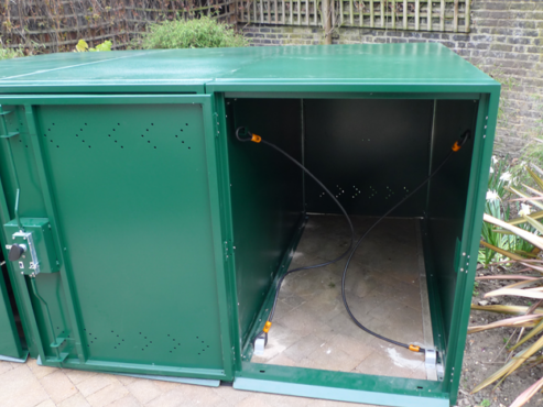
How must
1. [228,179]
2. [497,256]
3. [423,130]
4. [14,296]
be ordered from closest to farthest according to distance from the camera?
[228,179] < [14,296] < [497,256] < [423,130]

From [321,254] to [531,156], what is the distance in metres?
2.02

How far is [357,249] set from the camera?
3.80 m

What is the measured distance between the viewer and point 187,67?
2.57 metres

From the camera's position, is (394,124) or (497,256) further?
(394,124)

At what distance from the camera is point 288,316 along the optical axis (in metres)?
2.99

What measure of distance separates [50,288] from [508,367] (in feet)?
7.30

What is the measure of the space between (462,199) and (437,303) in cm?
93

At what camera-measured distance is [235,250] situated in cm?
235

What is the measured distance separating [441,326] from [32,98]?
2402 mm

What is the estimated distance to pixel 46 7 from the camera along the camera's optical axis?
6.84 meters

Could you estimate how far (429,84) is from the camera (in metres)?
1.78

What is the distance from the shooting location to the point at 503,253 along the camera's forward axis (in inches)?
104

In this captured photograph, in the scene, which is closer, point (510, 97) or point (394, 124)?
point (394, 124)

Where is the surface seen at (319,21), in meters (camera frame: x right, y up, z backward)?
(0.84, 3.13, -8.20)

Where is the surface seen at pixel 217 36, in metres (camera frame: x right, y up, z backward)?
(-0.83, 2.59, -7.45)

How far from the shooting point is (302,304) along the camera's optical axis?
311cm

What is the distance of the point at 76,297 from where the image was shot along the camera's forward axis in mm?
2390

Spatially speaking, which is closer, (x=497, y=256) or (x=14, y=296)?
(x=14, y=296)

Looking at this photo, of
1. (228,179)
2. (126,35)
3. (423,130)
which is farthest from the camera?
(126,35)

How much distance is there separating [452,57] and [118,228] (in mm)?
2110

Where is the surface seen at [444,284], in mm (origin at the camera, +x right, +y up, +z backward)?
(995, -466, -2690)

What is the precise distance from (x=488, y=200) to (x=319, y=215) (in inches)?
64.3
